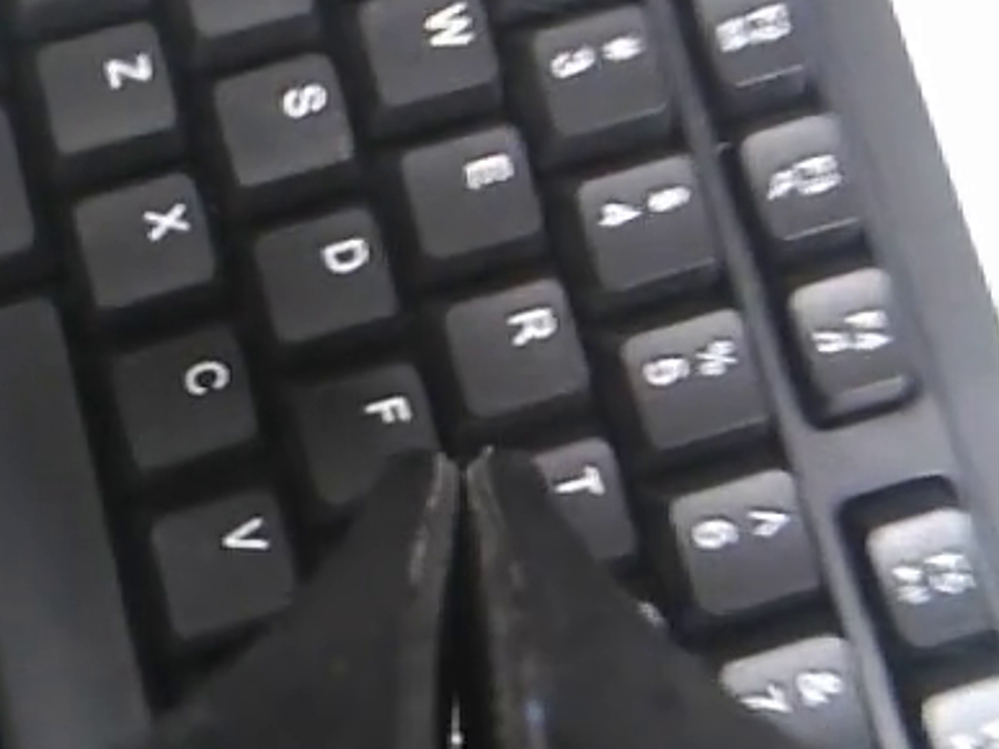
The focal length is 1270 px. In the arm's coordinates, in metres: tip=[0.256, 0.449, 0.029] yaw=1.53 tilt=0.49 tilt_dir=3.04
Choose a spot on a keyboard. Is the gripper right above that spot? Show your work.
Keyboard: at (267, 89)
Where the gripper would land: (446, 580)
Gap right in the picture ≈ -0.022 m
Gap up in the picture ≈ 0.056 m
Picture right, in the arm's axes = (cos(yaw), sin(yaw)) = (cos(1.53), sin(1.53)) = (0.041, 0.999)
Picture up, in the arm's axes = (-sin(yaw), cos(yaw)) = (-0.999, 0.041)
Move = gap right × picture right + gap up × picture up = -0.022 × (0.041, 0.999) + 0.056 × (-0.999, 0.041) = (-0.057, -0.020) m
New position = tip + move = (0.256, 0.449) + (-0.057, -0.020) = (0.199, 0.429) m
Distance to move = √((-0.057)² + (-0.020)²) = 0.060 m
Lined up (within 0.02 m)? 0.060 ≥ 0.02, so no
